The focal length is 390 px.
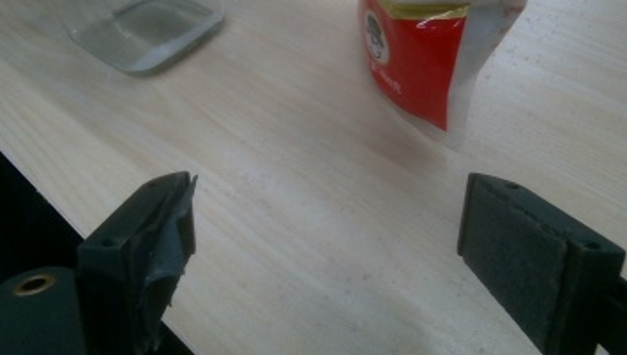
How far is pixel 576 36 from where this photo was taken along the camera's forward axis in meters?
0.218

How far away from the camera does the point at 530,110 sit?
0.186 meters

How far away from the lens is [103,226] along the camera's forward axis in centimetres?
6.7

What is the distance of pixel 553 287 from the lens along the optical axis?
7.1cm

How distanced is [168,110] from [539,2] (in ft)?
0.739

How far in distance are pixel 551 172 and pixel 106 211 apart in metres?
0.186

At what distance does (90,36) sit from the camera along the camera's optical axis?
0.705 ft

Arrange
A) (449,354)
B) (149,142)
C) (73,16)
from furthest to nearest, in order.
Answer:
(73,16) > (149,142) > (449,354)

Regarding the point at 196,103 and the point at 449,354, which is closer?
the point at 449,354

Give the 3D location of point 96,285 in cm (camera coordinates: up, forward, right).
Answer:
(-1.8, 6.1, -3.5)

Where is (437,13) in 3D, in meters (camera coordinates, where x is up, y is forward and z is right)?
(0.052, 0.122, 0.039)

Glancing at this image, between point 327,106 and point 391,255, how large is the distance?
0.256ft

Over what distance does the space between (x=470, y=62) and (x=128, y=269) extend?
121mm

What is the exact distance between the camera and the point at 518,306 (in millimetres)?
81

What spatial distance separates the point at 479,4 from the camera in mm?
117

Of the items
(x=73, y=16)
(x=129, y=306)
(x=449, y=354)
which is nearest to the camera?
(x=129, y=306)

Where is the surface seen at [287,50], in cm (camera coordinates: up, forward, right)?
(7.0, 20.8, -1.5)

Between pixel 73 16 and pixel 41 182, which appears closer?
pixel 41 182

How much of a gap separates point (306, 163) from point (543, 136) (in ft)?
0.352

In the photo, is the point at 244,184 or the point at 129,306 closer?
the point at 129,306

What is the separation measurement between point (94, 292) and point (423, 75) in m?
0.124

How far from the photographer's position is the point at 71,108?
0.183 meters

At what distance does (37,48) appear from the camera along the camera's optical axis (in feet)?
0.686
